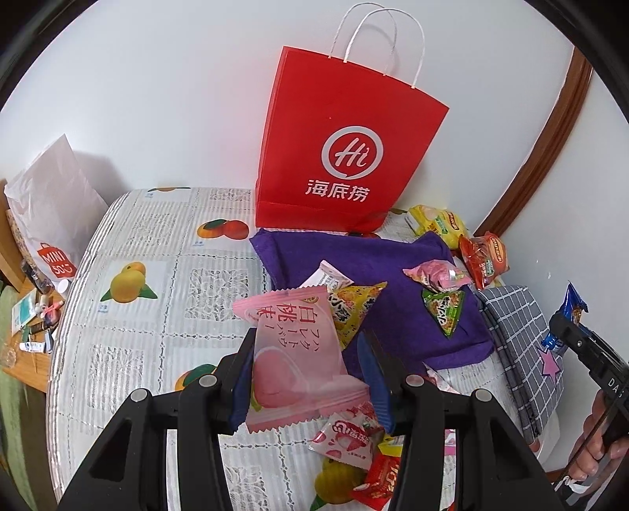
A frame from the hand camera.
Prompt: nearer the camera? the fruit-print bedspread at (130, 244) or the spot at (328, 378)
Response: spot at (328, 378)

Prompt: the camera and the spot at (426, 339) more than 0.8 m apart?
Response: no

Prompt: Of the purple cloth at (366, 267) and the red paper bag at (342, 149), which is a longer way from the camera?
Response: purple cloth

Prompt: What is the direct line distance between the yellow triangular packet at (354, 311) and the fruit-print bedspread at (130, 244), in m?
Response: 0.337

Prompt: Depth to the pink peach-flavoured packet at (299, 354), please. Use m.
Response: 0.100

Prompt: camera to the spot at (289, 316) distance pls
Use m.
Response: 0.115

